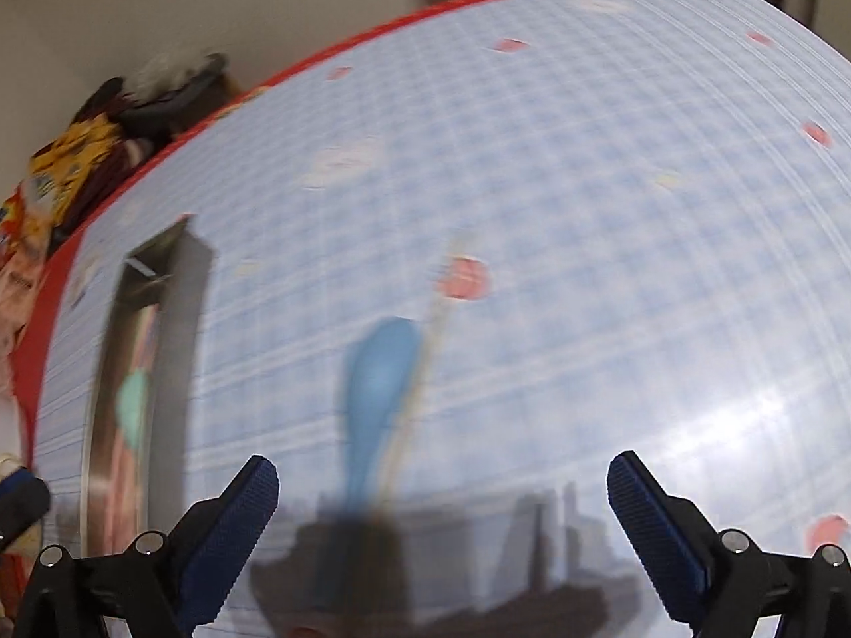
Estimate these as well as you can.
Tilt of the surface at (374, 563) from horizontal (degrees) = 0°
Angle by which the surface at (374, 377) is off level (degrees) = 5°
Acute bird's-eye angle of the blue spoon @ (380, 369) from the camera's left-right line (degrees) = 76°
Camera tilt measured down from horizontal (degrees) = 58°
